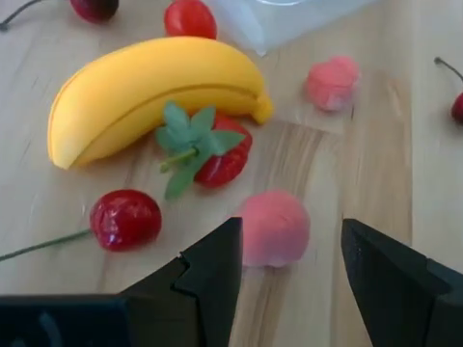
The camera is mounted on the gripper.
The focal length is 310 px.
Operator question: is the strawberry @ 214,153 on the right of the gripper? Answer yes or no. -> No
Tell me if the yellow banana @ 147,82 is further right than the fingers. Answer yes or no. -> No
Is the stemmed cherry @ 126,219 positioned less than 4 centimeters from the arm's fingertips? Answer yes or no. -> No
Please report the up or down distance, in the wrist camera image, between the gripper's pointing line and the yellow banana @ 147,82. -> 4.8 centimeters up
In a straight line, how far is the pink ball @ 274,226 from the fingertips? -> Around 2.5 centimeters
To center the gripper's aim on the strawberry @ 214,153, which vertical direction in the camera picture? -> Up
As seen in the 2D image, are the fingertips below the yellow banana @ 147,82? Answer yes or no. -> Yes
